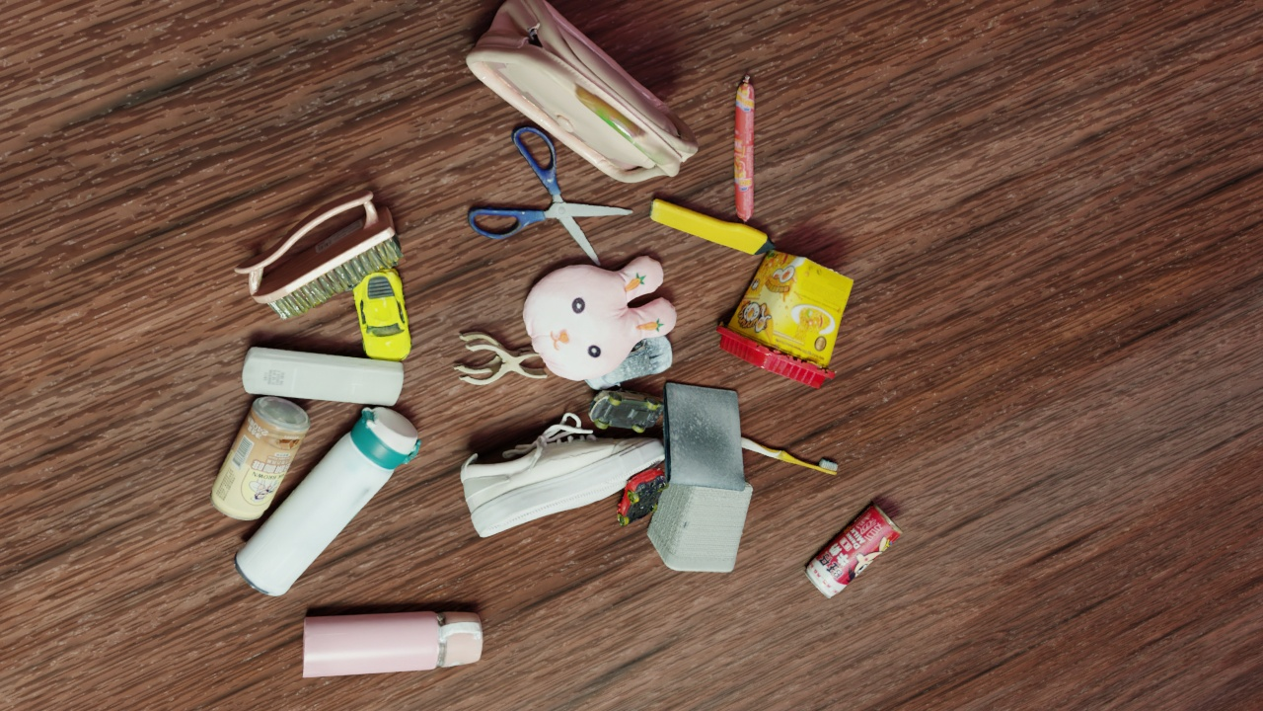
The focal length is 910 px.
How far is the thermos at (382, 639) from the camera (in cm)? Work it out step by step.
Edges: (302, 648), (483, 638)
Real span across the line of sight ≈ 20.7 cm
Span in pixels = √((483 − 302)² + (648 − 638)²) = 181 px
Distance = focal length × real span ÷ span in pixels = 910 × 20.7 ÷ 181 = 104.1 cm
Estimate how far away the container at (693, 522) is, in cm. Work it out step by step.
Edges: (648, 528), (743, 528)
Real span across the line of sight ≈ 11.4 cm
Span in pixels = 743 − 648 = 95 px
Distance = focal length × real span ÷ span in pixels = 910 × 11.4 ÷ 95 = 109.2 cm
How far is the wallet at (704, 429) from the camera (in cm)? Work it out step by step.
Edges: (704, 386), (704, 487)
Real span across the line of sight ≈ 11.5 cm
Span in pixels = 487 − 386 = 101 px
Distance = focal length × real span ÷ span in pixels = 910 × 11.5 ÷ 101 = 103.6 cm
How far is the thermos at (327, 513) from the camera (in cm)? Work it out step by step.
Edges: (404, 416), (246, 582)
Real span across the line of sight ≈ 23.8 cm
Span in pixels = √((404 − 246)² + (582 − 416)²) = 229 px
Distance = focal length × real span ÷ span in pixels = 910 × 23.8 ÷ 229 = 94.6 cm
